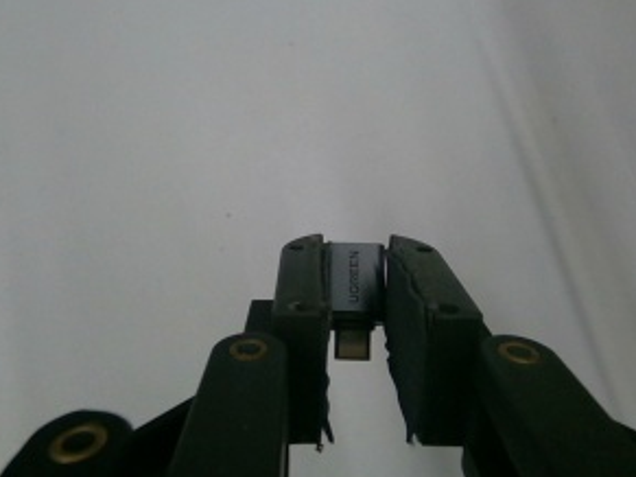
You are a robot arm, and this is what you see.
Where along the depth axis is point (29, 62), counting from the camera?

7.6 inches

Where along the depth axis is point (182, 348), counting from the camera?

6.6 inches

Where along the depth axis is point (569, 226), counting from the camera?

6.7 inches

